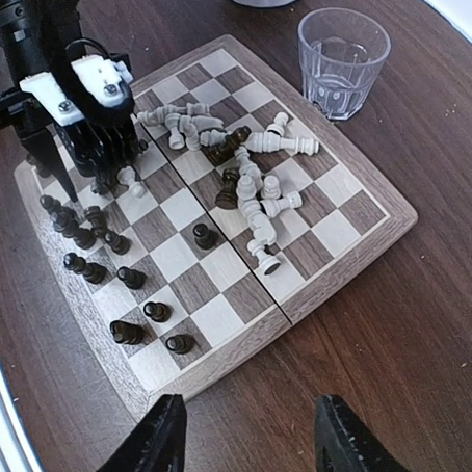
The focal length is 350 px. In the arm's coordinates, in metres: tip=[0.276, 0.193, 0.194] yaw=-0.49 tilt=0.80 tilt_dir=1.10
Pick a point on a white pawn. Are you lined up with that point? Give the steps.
White pawn: at (267, 263)
Spot straight below the gripper: (256, 381)
Gap right in the picture ≈ 0.010 m
Gap up in the picture ≈ 0.087 m
Picture right, in the arm's axes = (cos(yaw), sin(yaw)) = (cos(-0.49), sin(-0.49)) = (0.882, -0.471)
Picture up, in the arm's axes = (-sin(yaw), cos(yaw)) = (0.471, 0.882)
Move = gap right × picture right + gap up × picture up = 0.010 × (0.882, -0.471) + 0.087 × (0.471, 0.882) = (0.050, 0.072) m
Goal = tip + move = (0.276, 0.193) + (0.050, 0.072) = (0.326, 0.265) m
Distance to move = √(0.050² + 0.072²) = 0.088 m
Lined up (within 0.02 m)? 0.088 ≥ 0.02, so no
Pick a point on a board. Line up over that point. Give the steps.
Board: at (233, 308)
Spot straight below the gripper: (256, 381)
Gap right in the picture ≈ -0.016 m
Gap up in the picture ≈ 0.057 m
Picture right, in the arm's axes = (cos(yaw), sin(yaw)) = (cos(-0.49), sin(-0.49)) = (0.882, -0.471)
Picture up, in the arm's axes = (-sin(yaw), cos(yaw)) = (0.471, 0.882)
Move = gap right × picture right + gap up × picture up = -0.016 × (0.882, -0.471) + 0.057 × (0.471, 0.882) = (0.013, 0.058) m
Goal = tip + move = (0.276, 0.193) + (0.013, 0.058) = (0.289, 0.251) m
Distance to move = √(0.013² + 0.058²) = 0.059 m
Lined up before moving (within 0.02 m)? 0.059 ≥ 0.02, so no
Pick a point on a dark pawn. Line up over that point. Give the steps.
Dark pawn: at (133, 279)
Spot straight below the gripper: (256, 381)
Gap right in the picture ≈ -0.091 m
Gap up in the picture ≈ 0.077 m
Picture right, in the arm's axes = (cos(yaw), sin(yaw)) = (cos(-0.49), sin(-0.49)) = (0.882, -0.471)
Picture up, in the arm's axes = (-sin(yaw), cos(yaw)) = (0.471, 0.882)
Move = gap right × picture right + gap up × picture up = -0.091 × (0.882, -0.471) + 0.077 × (0.471, 0.882) = (-0.044, 0.111) m
Goal = tip + move = (0.276, 0.193) + (-0.044, 0.111) = (0.232, 0.304) m
Distance to move = √((-0.044)² + 0.111²) = 0.119 m
Lined up before moving (within 0.02 m)? 0.119 ≥ 0.02, so no
